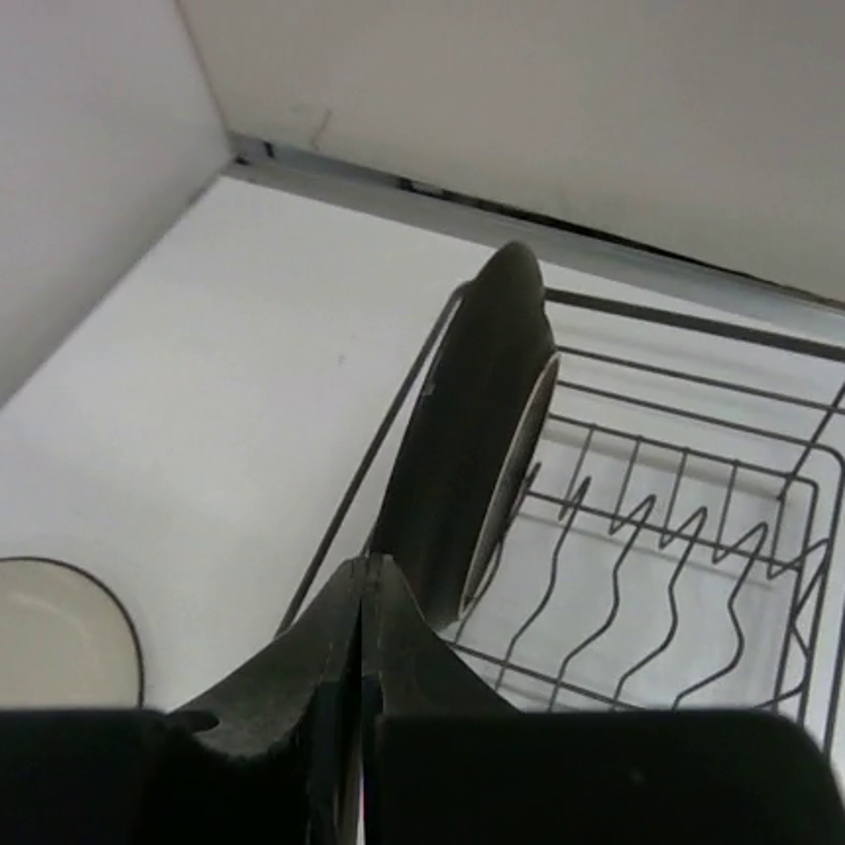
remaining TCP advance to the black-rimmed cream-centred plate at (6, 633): 0.16 meters.
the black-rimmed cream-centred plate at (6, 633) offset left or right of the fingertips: Left: 0.24 meters.
